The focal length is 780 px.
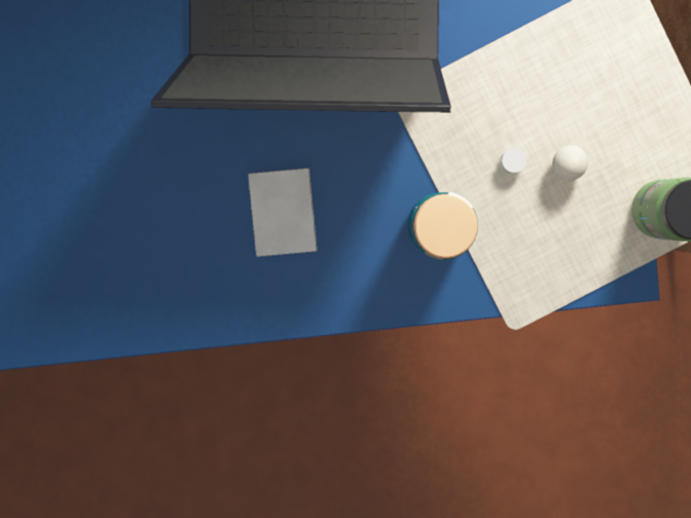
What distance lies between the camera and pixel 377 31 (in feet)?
3.225

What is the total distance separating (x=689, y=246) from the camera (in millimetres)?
1654

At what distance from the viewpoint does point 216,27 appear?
0.989 meters

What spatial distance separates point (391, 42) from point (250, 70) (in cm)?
18.6

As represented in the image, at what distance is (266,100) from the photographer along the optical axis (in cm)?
82.9

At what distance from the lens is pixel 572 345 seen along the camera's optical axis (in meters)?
1.818

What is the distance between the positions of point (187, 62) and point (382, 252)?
33.7 centimetres

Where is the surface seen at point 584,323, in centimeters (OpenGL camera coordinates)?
(56.4, -15.2, -181.4)

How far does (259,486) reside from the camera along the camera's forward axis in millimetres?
1865

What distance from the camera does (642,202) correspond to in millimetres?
955

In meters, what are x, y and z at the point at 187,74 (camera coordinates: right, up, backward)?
(-0.182, 0.213, -0.910)

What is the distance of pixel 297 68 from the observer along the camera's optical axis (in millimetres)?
937

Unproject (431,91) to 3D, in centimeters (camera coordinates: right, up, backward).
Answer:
(9.5, 18.5, -85.7)

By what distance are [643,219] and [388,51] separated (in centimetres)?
38.3

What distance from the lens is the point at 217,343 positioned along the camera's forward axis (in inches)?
40.55

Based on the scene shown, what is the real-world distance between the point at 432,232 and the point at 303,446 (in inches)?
42.56
